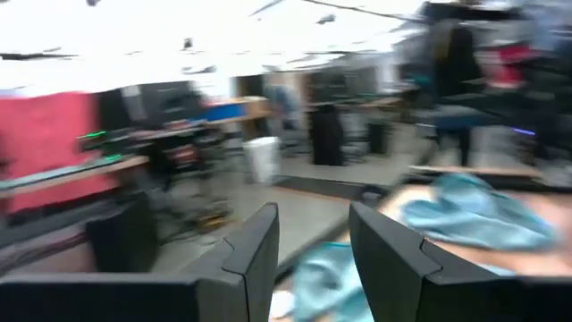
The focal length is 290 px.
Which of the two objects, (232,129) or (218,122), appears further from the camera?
(232,129)

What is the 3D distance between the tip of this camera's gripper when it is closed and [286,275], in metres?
0.376

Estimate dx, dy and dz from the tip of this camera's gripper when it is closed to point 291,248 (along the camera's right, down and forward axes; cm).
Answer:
(1.6, 67.6, 227.6)

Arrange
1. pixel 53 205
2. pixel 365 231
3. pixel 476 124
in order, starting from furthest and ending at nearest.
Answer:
pixel 53 205 → pixel 476 124 → pixel 365 231

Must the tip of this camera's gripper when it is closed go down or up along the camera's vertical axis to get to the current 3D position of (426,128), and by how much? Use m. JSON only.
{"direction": "up", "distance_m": 0.160}

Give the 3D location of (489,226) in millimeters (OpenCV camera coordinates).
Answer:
(322, 101, 459)

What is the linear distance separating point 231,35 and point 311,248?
4.554 metres

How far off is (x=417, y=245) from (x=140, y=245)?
99.67 inches

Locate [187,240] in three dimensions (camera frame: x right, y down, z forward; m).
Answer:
(-0.994, 0.748, 2.829)

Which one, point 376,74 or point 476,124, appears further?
point 376,74

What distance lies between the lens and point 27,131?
316.3 cm

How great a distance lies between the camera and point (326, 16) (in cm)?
470.0

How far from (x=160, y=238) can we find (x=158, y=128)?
1.197 metres

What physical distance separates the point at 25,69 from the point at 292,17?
3.582 metres

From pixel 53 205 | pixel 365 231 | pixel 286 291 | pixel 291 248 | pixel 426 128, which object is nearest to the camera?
pixel 365 231

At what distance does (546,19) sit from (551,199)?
0.590 m

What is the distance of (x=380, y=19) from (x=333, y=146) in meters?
2.339

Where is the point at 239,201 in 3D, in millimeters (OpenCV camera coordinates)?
(-643, 491, 3763)

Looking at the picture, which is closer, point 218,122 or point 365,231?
point 365,231

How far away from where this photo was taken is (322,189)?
3765mm

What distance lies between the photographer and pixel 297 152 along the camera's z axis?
505.1 centimetres

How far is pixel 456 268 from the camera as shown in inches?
2.35

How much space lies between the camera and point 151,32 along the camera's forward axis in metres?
3.910

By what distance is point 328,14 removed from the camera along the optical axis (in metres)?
4.693

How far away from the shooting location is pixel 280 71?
4709 millimetres

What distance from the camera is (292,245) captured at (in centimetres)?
243.7

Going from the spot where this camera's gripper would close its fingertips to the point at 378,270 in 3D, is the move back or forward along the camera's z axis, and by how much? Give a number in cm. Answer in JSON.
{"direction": "back", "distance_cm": 3.1}
